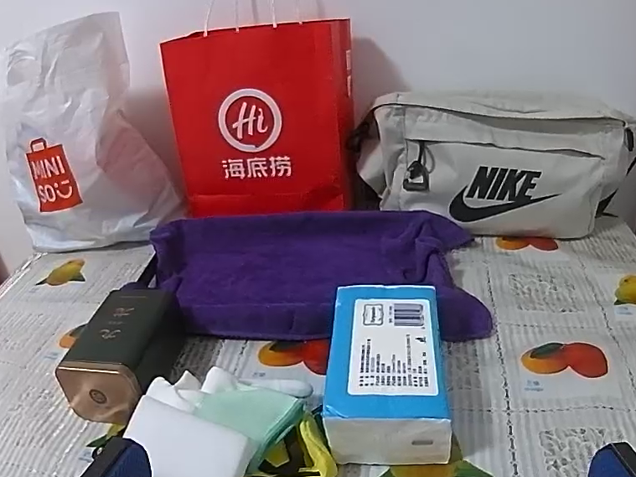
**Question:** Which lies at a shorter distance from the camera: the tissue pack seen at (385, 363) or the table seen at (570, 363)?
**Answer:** the tissue pack

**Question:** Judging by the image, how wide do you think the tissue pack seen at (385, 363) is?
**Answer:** 8.7 cm

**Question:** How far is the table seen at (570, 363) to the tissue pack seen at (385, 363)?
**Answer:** 18.9 cm

